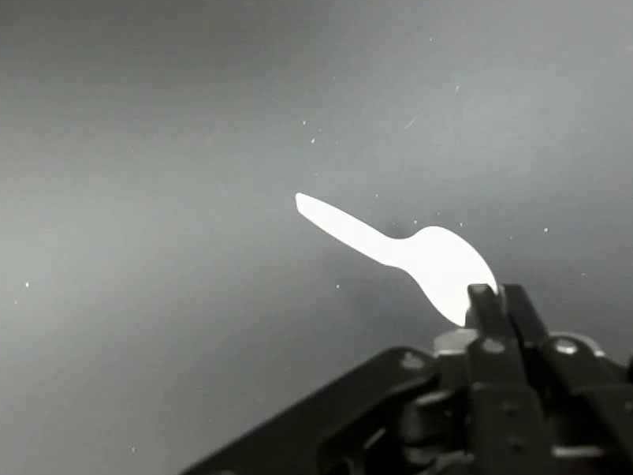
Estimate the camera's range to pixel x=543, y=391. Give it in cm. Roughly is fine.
12 cm

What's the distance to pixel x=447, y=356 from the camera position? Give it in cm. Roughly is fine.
13 cm

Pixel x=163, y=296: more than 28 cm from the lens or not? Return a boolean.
true

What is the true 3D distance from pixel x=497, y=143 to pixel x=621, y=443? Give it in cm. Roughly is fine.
29 cm

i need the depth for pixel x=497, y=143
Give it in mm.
355 mm

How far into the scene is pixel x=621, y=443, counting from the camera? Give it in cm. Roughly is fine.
8 cm

